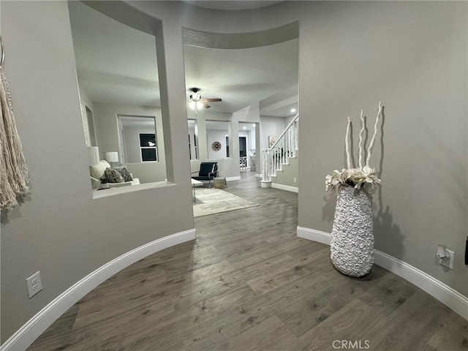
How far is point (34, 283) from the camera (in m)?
1.15
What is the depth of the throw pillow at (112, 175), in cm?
327.0
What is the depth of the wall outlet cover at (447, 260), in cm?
126.6
